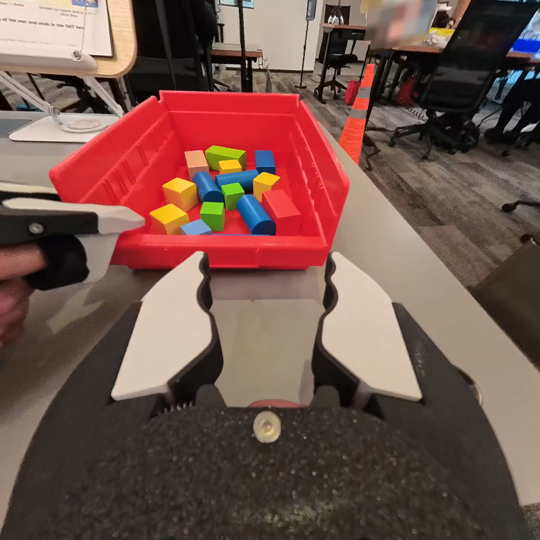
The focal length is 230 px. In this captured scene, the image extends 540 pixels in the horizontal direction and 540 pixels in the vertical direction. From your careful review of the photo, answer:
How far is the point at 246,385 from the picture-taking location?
0.167 metres

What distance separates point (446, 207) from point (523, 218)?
498 mm

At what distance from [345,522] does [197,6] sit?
1.976 m

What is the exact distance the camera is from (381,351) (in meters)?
0.070

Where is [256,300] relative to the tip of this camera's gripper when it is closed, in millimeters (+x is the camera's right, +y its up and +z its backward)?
(-13, -39, -75)

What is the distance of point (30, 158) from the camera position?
0.391 m

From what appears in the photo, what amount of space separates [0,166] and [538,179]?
11.063 ft

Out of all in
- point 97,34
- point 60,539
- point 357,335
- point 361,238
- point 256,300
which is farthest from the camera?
point 97,34

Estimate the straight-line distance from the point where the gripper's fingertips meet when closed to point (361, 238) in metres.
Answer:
0.190

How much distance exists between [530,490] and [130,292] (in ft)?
1.047

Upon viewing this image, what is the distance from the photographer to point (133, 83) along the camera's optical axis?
1.413 metres

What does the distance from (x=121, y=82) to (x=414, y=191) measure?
2721 millimetres

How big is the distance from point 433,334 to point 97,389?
9.47 inches

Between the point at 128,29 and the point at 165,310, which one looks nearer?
the point at 165,310

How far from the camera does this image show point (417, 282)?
24.4 centimetres

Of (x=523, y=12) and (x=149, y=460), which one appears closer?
(x=149, y=460)

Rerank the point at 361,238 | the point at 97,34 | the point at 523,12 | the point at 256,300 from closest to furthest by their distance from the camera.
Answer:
the point at 256,300
the point at 361,238
the point at 97,34
the point at 523,12

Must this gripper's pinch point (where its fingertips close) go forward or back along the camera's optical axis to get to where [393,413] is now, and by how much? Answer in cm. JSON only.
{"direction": "back", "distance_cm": 8.8}

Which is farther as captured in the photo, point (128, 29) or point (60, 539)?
point (128, 29)

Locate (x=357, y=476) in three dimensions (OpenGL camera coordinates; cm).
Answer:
(1.7, -3.9, -4.3)

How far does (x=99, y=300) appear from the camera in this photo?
209 mm

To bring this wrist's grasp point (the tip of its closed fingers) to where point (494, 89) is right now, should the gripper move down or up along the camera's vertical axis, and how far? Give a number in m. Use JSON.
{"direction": "up", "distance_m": 2.974}

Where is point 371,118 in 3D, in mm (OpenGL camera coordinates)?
(1429, 2128, -3183)

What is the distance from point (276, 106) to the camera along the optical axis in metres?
0.358

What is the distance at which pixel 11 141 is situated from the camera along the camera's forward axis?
1.429 ft

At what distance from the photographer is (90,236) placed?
0.163 metres

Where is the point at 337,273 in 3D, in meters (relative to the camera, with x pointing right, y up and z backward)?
(0.032, -0.002, -0.106)
